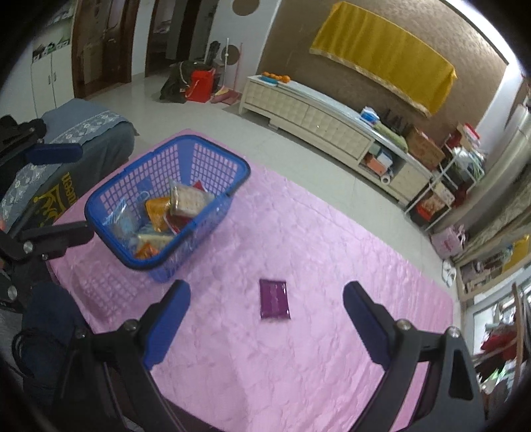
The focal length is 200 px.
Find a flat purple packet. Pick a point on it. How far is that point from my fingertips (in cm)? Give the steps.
Where the fingertips would meet: at (268, 282), depth ≈ 12.9 cm
Flat purple packet: at (274, 298), depth ≈ 34.1 cm
Forward = object depth - fingertip depth = 34.1 - 12.9 = 21.2 cm
Right of the fingertips ≈ 1.2 cm
Down from the fingertips ≈ 9.0 cm
Total distance = √(forward² + right² + down²) = √(21.2² + 1.2² + 9.0²) = 23.1 cm
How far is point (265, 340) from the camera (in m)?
0.30
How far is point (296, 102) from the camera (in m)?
1.30
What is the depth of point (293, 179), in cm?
124.0
